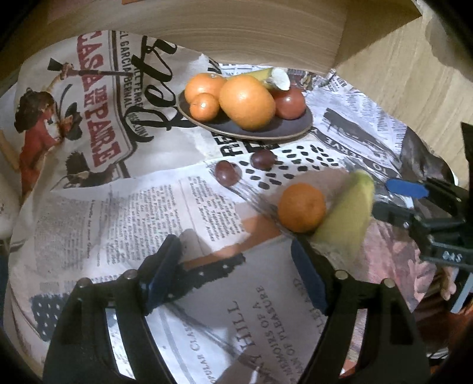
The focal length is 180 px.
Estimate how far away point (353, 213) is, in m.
0.114
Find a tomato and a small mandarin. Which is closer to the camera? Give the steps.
Tomato: pixel (290, 103), depth ≈ 21.4 cm
Small mandarin: pixel (301, 207), depth ≈ 11.9 cm
Compare the depths: 11.9 < 21.4
Closer to the camera: small mandarin
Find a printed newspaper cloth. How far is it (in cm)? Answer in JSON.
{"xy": [141, 207], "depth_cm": 13.6}
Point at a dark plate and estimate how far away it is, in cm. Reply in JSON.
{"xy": [295, 129], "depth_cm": 21.3}
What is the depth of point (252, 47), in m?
0.307
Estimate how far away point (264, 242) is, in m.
0.130
